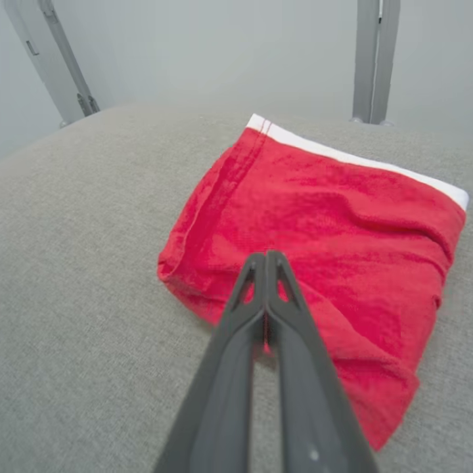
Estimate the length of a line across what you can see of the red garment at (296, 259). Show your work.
Real size ≈ 15.5 cm
Edge pixels: (184, 205), (432, 326)
Size in pixels = √((432 − 184)² + (326 − 205)²) = 276 px
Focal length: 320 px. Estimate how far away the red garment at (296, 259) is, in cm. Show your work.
Distance = focal length × real size ÷ size in pixels = 320 × 15.5 ÷ 276 = 18.0 cm
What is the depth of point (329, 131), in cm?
38.5
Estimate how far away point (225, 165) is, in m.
0.23
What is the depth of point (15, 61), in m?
0.83
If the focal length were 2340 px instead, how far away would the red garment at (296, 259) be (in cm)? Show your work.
Distance = focal length × real size ÷ size in pixels = 2340 × 15.5 ÷ 276 = 131.4 cm
